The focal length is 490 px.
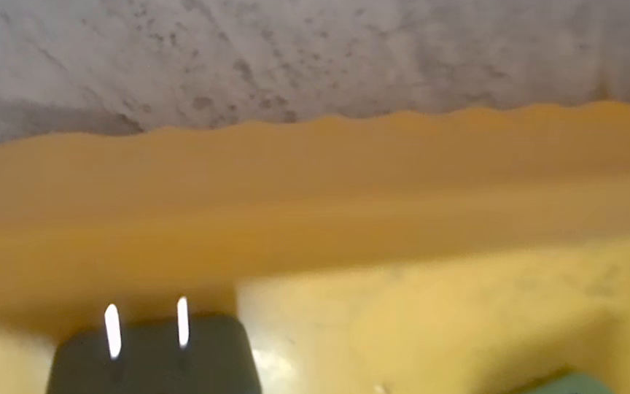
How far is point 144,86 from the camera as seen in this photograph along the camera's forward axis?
0.293ft

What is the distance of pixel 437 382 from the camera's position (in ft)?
0.47

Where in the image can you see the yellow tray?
(314,186)

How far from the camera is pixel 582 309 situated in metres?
0.15

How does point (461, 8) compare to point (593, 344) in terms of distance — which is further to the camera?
point (593, 344)

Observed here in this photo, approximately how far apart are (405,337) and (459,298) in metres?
0.02

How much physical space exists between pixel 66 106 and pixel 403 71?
0.224ft

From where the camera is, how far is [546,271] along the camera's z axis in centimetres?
13.7

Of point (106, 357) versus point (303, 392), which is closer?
point (106, 357)

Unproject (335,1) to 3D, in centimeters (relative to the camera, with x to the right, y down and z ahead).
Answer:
(0.3, -3.6, 9.5)

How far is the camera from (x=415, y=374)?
0.454ft

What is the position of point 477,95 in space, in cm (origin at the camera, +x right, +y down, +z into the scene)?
(3.5, -2.1, 11.3)

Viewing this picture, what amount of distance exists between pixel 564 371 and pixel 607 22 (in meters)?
0.09

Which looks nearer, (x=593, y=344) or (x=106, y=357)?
(x=106, y=357)

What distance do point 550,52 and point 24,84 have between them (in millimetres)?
110

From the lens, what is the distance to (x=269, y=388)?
0.412 ft

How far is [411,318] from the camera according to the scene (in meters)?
0.13

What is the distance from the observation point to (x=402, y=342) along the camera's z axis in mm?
132
